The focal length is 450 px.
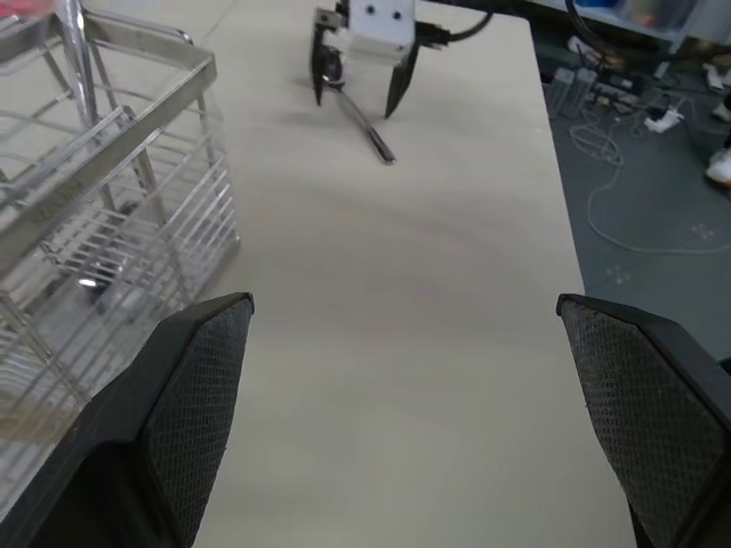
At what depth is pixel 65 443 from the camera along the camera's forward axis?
0.186ft

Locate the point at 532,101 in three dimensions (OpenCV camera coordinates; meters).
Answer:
(0.195, -0.203, 0.520)

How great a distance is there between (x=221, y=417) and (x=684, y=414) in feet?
0.24

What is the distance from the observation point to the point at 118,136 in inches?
6.94

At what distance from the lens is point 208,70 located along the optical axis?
22.5 centimetres

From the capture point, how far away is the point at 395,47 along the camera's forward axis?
1.141 ft

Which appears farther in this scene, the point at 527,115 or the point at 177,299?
the point at 527,115

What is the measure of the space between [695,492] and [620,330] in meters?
0.03

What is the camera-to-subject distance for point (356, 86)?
1.598ft

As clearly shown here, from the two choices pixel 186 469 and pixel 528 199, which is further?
pixel 528 199

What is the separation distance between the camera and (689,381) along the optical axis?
0.209 ft

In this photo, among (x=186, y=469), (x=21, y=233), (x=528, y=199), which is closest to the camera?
(x=186, y=469)

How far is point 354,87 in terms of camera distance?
0.48 meters

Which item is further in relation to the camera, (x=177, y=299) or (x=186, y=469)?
(x=177, y=299)

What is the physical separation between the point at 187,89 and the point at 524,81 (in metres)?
0.46

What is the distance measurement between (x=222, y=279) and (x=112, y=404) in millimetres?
257

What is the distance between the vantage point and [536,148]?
0.46 meters

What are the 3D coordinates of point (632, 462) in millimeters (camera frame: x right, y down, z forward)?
(45, 32, 75)

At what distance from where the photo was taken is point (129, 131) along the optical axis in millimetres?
182

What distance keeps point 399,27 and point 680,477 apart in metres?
0.36

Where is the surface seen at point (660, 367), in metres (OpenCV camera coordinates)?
(0.045, 0.014, 0.069)

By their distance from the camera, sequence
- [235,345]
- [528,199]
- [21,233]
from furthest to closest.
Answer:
[528,199], [21,233], [235,345]
